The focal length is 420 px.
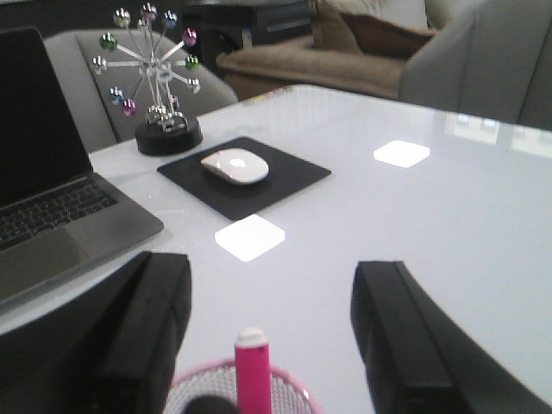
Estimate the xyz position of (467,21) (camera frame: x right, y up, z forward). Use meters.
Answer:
(0.420, 0.364, 0.937)

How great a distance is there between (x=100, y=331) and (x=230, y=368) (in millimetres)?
138

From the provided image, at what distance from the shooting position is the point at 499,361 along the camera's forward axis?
302mm

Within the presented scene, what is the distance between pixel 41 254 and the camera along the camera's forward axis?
44.2 cm

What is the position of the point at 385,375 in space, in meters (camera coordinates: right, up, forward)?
(0.021, -0.037, 0.083)

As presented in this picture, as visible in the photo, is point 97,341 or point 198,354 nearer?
point 97,341

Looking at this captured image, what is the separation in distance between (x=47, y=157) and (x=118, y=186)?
0.098m

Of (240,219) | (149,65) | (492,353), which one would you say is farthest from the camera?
(149,65)

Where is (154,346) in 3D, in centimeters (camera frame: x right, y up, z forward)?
(-2.3, -3.0, 8.2)

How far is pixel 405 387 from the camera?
0.072 m

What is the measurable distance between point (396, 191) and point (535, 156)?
0.202 meters

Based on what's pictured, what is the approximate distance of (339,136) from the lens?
66.9cm

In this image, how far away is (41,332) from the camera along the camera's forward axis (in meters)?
0.075

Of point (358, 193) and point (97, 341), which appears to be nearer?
point (97, 341)

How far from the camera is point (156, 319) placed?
3.47 inches

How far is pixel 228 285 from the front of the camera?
15.40 inches

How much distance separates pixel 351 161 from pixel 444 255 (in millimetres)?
217

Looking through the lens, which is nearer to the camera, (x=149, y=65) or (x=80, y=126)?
(x=149, y=65)

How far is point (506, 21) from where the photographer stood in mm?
893

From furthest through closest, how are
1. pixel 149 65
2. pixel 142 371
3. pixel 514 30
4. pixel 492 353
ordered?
1. pixel 514 30
2. pixel 149 65
3. pixel 492 353
4. pixel 142 371

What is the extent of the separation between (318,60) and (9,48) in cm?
104.6

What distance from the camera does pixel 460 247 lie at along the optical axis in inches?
16.16

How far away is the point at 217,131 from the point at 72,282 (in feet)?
1.255
